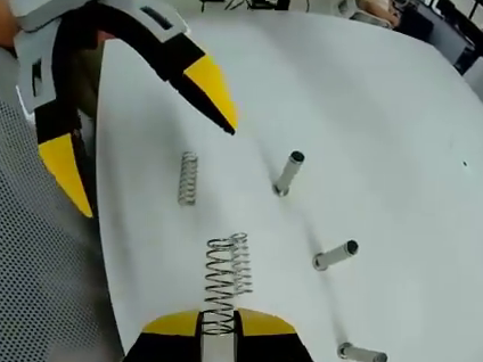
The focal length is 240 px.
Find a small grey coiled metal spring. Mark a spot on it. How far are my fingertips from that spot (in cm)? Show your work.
Where the fingertips would meet: pixel (218, 317), depth ~ 12.5 cm
Small grey coiled metal spring: pixel (228, 278), depth ~ 19.8 cm
Forward = object depth - fingertip depth = 19.8 - 12.5 = 7.3 cm
Right of the fingertips ~ 1.1 cm
Down from the fingertips ~ -0.2 cm
Total distance = sqrt(forward**2 + right**2 + down**2) = sqrt(7.3**2 + 1.1**2 + (-0.2)**2) = 7.4 cm
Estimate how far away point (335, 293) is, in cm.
18.9
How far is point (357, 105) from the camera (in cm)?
28.9
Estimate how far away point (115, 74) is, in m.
0.315
